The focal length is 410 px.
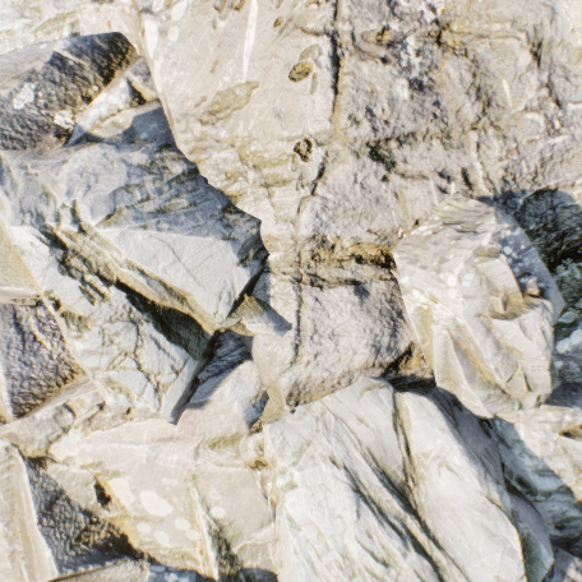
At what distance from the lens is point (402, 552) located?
861 centimetres

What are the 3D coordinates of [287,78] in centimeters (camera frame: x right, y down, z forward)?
(-8, -422, 770)

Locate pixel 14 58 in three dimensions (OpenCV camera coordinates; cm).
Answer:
(-647, -545, 856)

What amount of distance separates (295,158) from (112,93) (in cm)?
459

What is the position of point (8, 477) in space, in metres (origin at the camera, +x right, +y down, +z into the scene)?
(-6.68, 4.35, 9.60)

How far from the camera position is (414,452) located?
9.03 metres

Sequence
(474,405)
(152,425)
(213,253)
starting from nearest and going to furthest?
(213,253)
(474,405)
(152,425)

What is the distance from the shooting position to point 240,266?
8158mm

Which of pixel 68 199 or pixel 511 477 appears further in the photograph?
pixel 511 477

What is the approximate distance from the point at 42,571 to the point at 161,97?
11441 mm

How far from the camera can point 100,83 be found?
346 inches

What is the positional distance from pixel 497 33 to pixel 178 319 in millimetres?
8369

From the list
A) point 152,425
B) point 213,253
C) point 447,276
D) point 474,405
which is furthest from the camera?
point 152,425

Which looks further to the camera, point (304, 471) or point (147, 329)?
point (304, 471)

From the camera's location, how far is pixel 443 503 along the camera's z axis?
8.83m

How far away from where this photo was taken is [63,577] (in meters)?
10.1

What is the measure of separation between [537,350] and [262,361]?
17.1ft

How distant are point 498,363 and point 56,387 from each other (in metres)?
9.43

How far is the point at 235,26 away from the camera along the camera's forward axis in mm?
7785

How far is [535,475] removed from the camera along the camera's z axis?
30.6 ft

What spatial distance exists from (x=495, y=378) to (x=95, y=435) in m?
8.63

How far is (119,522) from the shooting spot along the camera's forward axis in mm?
10013
